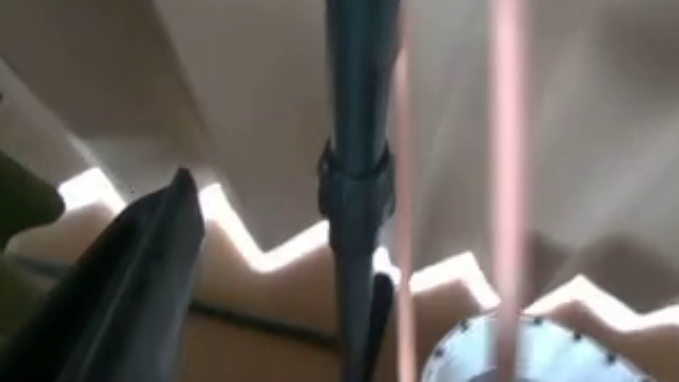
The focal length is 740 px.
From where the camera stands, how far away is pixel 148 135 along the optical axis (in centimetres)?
91.6

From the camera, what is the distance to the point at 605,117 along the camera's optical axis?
53.7cm

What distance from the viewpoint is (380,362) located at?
1.046 metres

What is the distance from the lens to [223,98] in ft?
2.351

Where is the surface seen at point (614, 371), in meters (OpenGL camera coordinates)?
(0.250, -0.163, -0.632)

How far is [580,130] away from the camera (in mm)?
560

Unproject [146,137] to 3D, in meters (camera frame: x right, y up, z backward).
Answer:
(-0.227, 0.062, -0.922)

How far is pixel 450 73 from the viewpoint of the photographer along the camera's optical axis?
53.4cm

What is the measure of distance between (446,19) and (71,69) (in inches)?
16.96

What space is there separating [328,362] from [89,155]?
421 mm

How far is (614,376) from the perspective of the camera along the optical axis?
0.635 metres

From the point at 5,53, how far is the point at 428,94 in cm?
41.1

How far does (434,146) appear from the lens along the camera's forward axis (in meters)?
0.642

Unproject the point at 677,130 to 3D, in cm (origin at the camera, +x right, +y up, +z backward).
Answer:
(25.7, 4.6, -53.5)

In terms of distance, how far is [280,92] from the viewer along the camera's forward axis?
2.284ft
